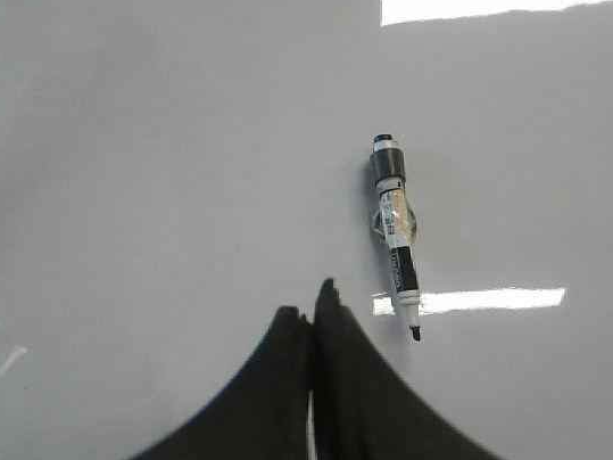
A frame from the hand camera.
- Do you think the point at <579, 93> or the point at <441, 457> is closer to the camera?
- The point at <441, 457>.
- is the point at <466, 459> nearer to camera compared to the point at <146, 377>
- Yes.
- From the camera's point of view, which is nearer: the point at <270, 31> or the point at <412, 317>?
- The point at <412, 317>.
